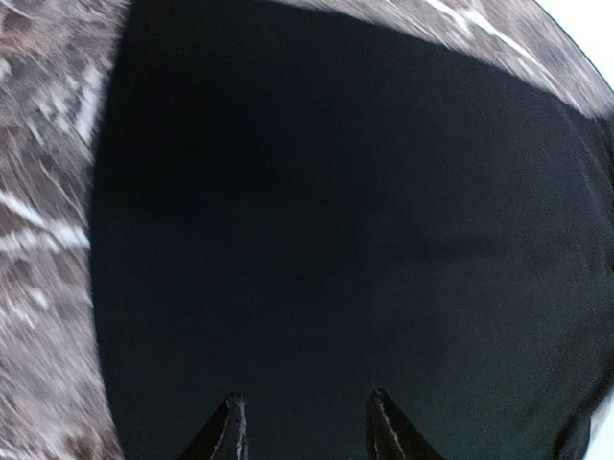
The point at column 168, row 108 and the point at column 435, row 230 differ in depth, and the closer of them is the point at column 168, row 108.
The point at column 106, row 327 and the point at column 498, row 428 differ in depth, and the closer of them is the point at column 106, row 327.
The point at column 331, row 58 appears at a camera distance of 6.6 inches.
Going straight from the point at column 435, row 230 to the point at column 411, row 125 covers 2.6 inches.
The range from the camera to the point at column 411, row 125 is 7.3 inches.
Seen from the camera, the point at column 276, row 413 lies at a depth of 7.0 inches.
A string stretched from the point at column 168, row 108 to the point at column 106, row 327 would measure 4.7 inches.
